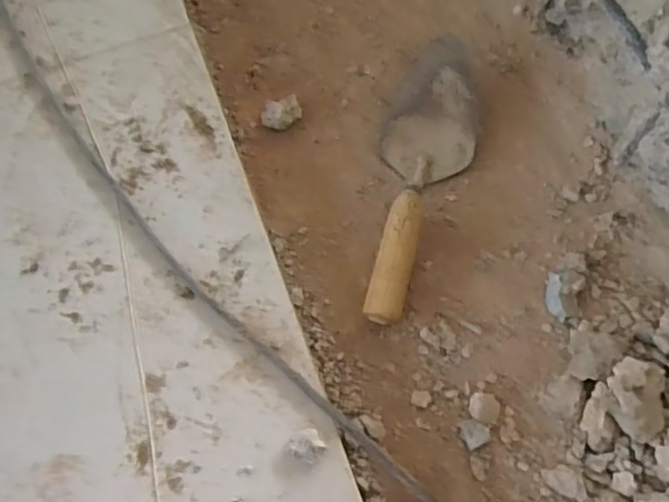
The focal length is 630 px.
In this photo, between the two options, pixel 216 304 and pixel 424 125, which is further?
pixel 424 125

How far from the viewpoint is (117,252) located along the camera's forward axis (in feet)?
1.945

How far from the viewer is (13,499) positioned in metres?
0.513

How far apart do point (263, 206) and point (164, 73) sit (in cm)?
18.5

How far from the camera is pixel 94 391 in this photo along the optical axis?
0.545 m

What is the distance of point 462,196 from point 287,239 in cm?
17.8

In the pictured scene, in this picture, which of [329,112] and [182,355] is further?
[329,112]

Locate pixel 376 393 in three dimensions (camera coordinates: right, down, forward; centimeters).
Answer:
(3.7, 12.5, 55.6)

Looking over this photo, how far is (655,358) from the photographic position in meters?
0.539

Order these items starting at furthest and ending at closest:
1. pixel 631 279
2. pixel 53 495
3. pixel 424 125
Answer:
pixel 424 125 > pixel 631 279 > pixel 53 495

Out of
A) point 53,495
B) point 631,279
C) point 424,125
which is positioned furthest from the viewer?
point 424,125

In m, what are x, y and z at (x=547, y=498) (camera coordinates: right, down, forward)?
(0.173, 0.200, 0.514)

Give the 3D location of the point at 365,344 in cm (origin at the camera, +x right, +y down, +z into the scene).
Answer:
(2.8, 8.5, 57.5)

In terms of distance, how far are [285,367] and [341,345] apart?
0.060m

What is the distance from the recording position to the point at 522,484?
20.44 inches

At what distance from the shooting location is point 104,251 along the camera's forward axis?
0.593 meters

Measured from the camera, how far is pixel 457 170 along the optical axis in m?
0.634

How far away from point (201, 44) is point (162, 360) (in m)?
0.369

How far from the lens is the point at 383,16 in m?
0.726

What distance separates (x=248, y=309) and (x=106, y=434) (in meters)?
0.156

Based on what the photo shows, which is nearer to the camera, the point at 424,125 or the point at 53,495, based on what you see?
the point at 53,495

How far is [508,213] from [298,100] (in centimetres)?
25.0

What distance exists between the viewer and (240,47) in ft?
2.344
